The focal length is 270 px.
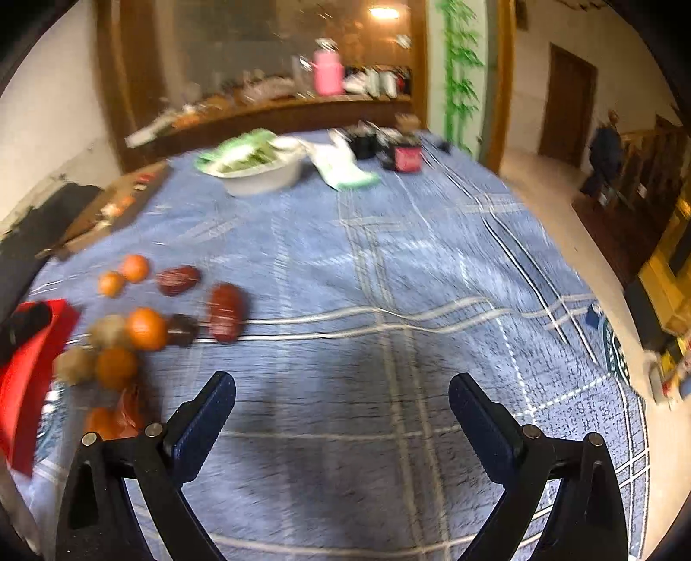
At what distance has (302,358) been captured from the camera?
172 millimetres

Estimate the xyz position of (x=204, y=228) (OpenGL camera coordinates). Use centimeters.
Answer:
(-16.9, 8.5, -28.7)

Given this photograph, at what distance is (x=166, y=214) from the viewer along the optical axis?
345 millimetres

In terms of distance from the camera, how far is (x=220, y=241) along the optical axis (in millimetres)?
265

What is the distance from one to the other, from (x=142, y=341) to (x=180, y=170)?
53.4 cm

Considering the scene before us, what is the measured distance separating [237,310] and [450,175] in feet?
1.092

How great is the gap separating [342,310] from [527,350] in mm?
135

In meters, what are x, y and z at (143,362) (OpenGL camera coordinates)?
(-0.167, -0.055, -0.173)

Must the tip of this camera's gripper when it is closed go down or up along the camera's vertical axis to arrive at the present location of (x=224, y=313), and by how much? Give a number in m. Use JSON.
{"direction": "up", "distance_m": 0.025}

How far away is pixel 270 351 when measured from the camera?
7.00 inches

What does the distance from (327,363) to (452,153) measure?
43.8 centimetres

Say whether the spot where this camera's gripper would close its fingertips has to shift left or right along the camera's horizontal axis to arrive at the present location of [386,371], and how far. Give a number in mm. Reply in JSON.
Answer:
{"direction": "right", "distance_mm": 27}

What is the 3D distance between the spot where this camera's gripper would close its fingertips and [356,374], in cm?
3.6

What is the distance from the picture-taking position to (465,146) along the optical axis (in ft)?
2.468

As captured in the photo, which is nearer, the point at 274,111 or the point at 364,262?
the point at 364,262

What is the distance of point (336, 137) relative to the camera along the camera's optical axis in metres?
0.369

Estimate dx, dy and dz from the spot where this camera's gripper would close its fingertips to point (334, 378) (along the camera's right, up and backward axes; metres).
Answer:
(-0.005, -0.014, -0.032)

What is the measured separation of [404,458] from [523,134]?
4.493 metres

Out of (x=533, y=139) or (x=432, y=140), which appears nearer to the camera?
(x=432, y=140)

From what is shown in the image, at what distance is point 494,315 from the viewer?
164 mm

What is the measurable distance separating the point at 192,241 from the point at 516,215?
377 mm

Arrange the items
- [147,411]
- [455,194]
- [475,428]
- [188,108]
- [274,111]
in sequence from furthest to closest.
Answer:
[188,108] > [274,111] > [455,194] > [147,411] > [475,428]

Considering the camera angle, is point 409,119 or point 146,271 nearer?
point 146,271

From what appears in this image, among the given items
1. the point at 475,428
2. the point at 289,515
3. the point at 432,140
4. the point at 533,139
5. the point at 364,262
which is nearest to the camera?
the point at 475,428

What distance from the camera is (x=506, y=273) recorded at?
0.651ft

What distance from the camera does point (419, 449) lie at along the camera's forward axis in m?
0.126

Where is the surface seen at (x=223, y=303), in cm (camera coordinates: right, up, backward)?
(-8.6, -0.4, -17.9)
